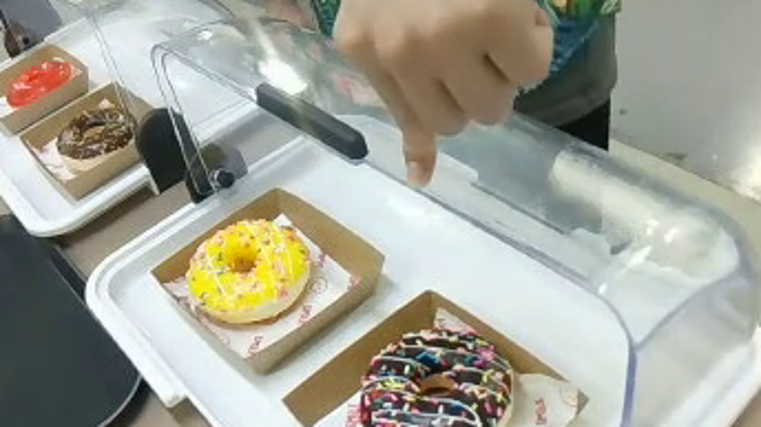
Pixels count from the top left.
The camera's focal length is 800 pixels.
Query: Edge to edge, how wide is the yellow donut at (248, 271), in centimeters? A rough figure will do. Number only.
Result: 9
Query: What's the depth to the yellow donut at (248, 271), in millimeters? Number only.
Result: 625
